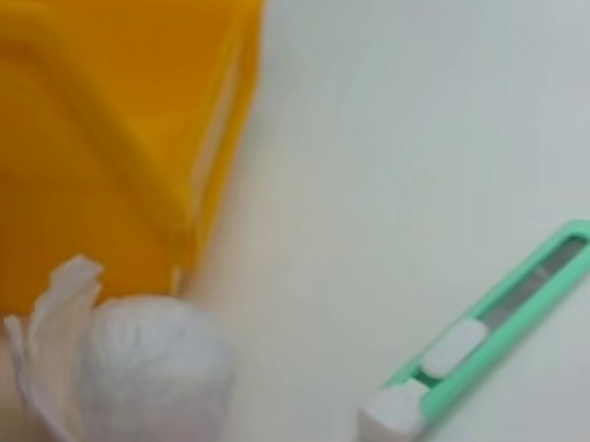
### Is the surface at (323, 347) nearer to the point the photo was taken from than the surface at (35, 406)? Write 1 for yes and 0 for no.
0

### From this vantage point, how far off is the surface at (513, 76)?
495mm

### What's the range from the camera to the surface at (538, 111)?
475mm

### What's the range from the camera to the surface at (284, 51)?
501mm

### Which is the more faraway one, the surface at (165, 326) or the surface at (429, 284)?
the surface at (429, 284)

